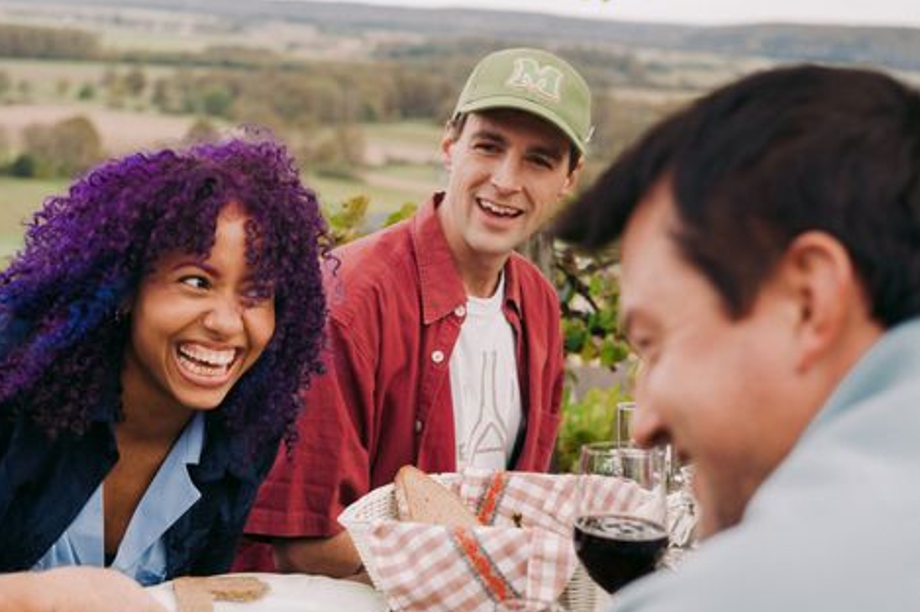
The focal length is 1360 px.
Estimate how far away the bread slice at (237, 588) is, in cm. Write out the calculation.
Endpoints: (207, 588), (268, 588)
Real size ≈ 10.7 cm
Apparent size = 268 − 207 = 61 px
Depth = focal length × real size ÷ apparent size = 1360 × 10.7 ÷ 61 = 238.6 cm
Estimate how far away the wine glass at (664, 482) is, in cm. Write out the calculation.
Endpoints: (616, 409), (695, 532)
Real size ≈ 26.5 cm
Apparent size = √((695 − 616)² + (532 − 409)²) = 146 px
Depth = focal length × real size ÷ apparent size = 1360 × 26.5 ÷ 146 = 246.8 cm
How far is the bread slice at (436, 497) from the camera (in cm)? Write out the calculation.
Endpoints: (396, 508), (477, 518)
Real size ≈ 15.0 cm
Apparent size = √((477 − 396)² + (518 − 508)²) = 82 px
Depth = focal length × real size ÷ apparent size = 1360 × 15.0 ÷ 82 = 248.8 cm
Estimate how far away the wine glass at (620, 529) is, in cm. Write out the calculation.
Endpoints: (614, 446), (613, 595)
Real size ≈ 23.4 cm
Apparent size = √((614 − 613)² + (595 − 446)²) = 149 px
Depth = focal length × real size ÷ apparent size = 1360 × 23.4 ÷ 149 = 213.6 cm
